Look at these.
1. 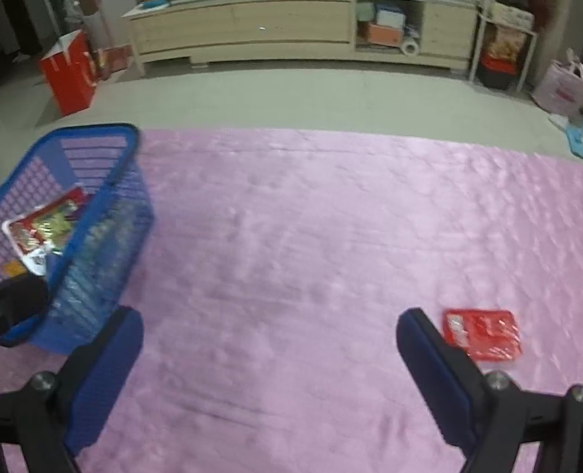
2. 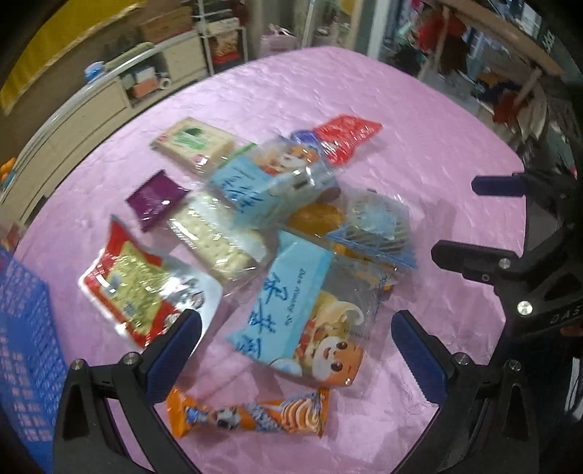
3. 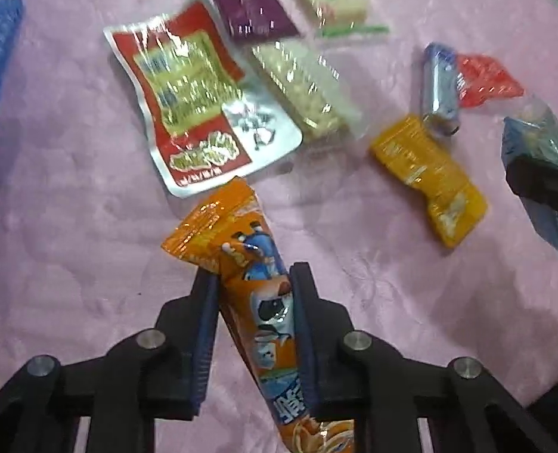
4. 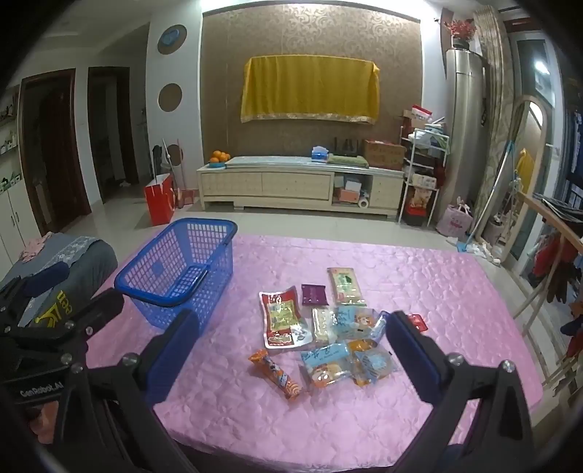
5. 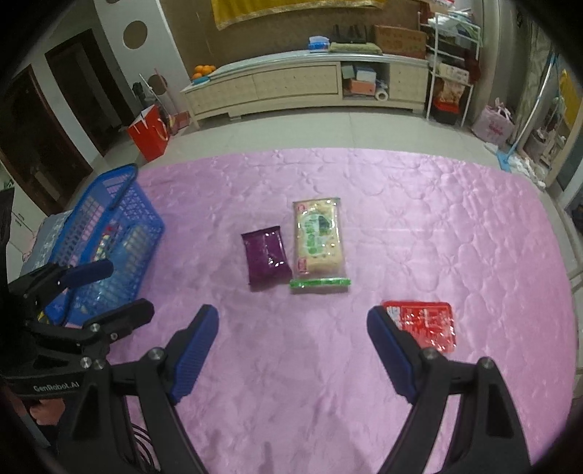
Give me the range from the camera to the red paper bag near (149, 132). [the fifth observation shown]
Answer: 122.3 centimeters
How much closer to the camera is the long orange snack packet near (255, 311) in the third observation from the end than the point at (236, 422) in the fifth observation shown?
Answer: 7.9 centimeters
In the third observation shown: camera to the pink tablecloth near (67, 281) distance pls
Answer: 17.3 centimeters
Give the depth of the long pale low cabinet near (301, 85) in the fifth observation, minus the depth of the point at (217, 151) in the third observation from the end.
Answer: 95.3 centimeters
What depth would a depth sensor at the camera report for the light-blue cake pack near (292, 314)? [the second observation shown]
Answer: 11.6 centimeters
